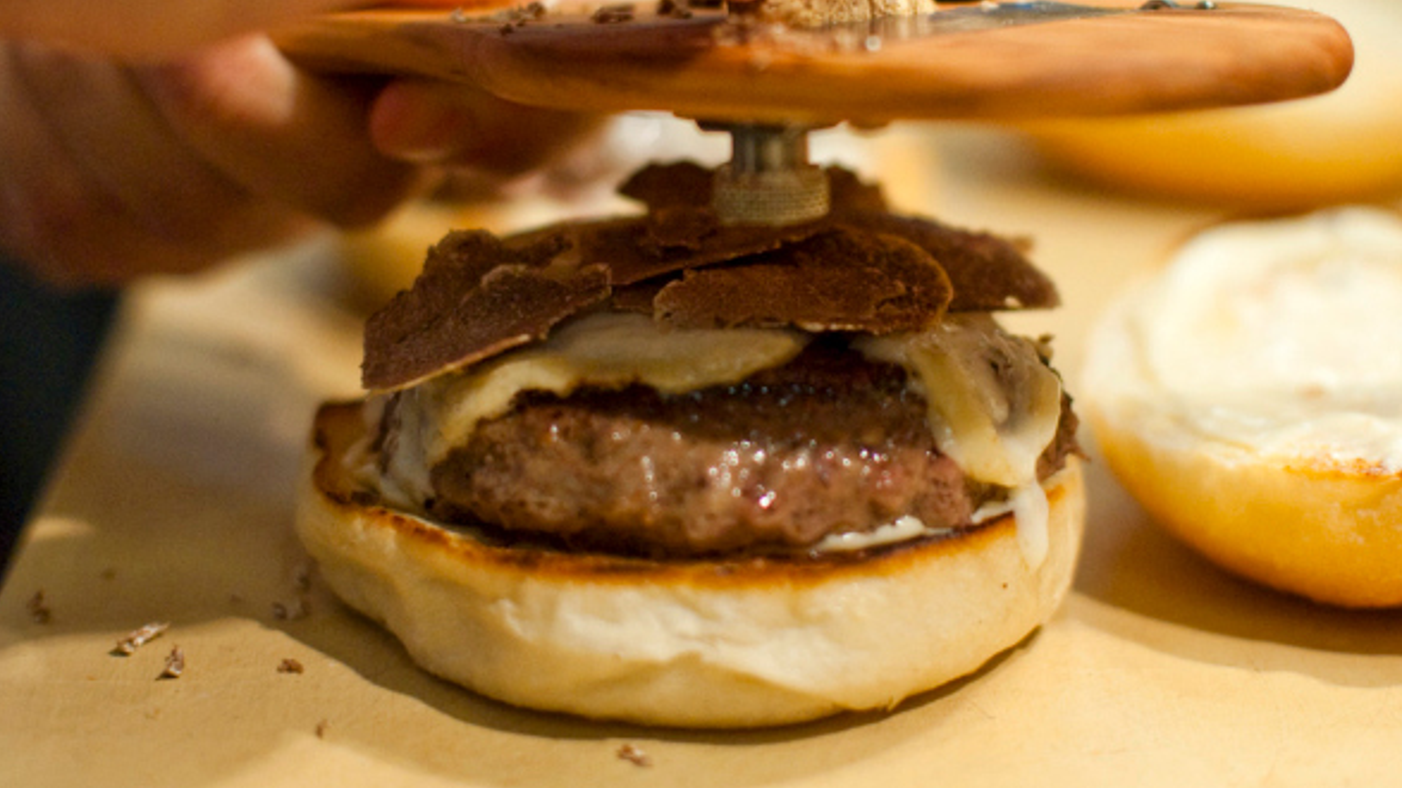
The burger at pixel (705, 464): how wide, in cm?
roughly 11.0 cm

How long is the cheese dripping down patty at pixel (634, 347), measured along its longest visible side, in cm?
Around 10.0 cm, longest side.

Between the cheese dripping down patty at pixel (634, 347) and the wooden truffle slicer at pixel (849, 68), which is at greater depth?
The cheese dripping down patty is the farther one.

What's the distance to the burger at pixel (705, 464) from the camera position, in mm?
Depth: 326 mm.

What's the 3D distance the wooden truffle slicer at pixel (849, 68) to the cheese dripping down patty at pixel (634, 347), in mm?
The distance is about 70 mm.

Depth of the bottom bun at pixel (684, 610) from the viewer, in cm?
Depth: 32.0 cm.

